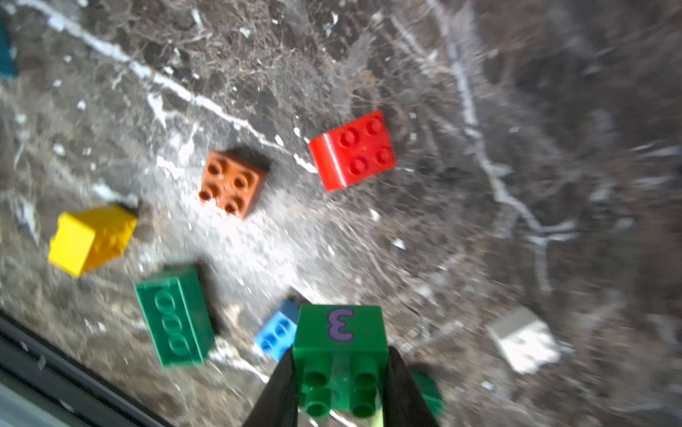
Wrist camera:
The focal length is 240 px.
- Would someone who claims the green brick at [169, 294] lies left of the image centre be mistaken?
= no
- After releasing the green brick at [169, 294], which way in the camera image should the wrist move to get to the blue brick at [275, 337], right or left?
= right
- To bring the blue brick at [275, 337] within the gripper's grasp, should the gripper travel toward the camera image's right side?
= no
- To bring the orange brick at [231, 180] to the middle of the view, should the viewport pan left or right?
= left
